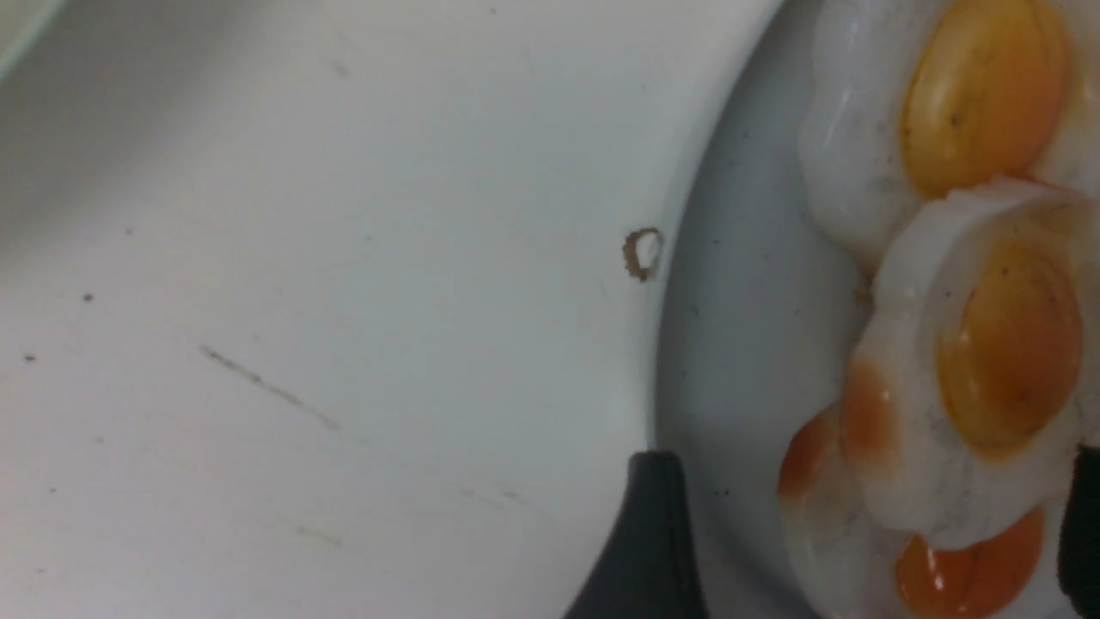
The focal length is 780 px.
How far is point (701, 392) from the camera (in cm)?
13.9
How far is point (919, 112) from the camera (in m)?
0.132
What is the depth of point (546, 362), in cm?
13.2
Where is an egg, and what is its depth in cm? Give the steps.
Location: (971, 360)
Opposite edges: (940, 547), (1005, 179)
Size in the image = sqrt((1005 - 940)**2 + (547 - 179)**2) = 374 px
True size ~ 6.6 cm
Depth = focal length * true size / size in the image = 780 * 6.6 / 374 = 13.8 cm
